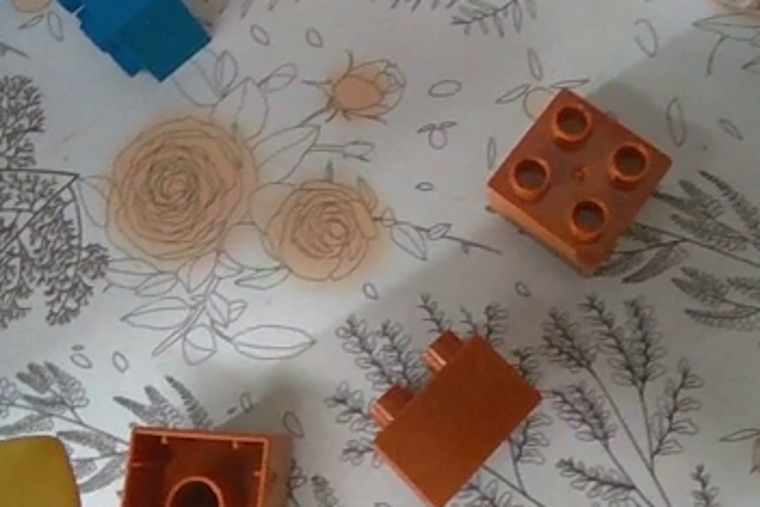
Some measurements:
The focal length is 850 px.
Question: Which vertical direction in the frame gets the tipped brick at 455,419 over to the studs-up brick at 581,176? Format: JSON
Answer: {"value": "up"}

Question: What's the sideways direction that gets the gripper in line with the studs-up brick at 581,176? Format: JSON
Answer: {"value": "right"}

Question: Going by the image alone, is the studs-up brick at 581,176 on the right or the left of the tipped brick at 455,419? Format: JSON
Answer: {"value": "right"}

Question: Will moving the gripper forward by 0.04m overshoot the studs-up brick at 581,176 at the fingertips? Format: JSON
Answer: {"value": false}

